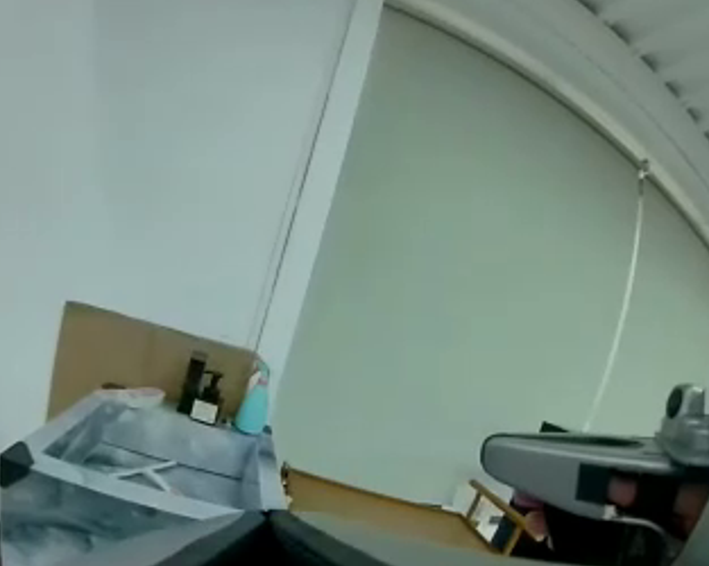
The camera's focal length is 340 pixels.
Depth check: which is nearer the camera, pixel x=542, y=379 or pixel x=139, y=372?
Answer: It looks like pixel x=139, y=372 is nearer.
Please tell me the depth of pixel x=204, y=374 as seen from the camera. Report lengths in m.
Answer: About 0.80 m from the camera.
What's the depth to pixel x=359, y=499? Report lengths in m.
Answer: It's about 0.96 m away.
Which one is more in the foreground, pixel x=340, y=229 or pixel x=506, y=365?
Answer: Looks like pixel x=340, y=229.
depth of pixel x=399, y=105
Report lengths in m.
Answer: Somewhere near 1.37 m.
What's the spatial distance between pixel x=399, y=105 and pixel x=506, y=365? Report lengths in m.
Answer: Looks like 1.18 m.
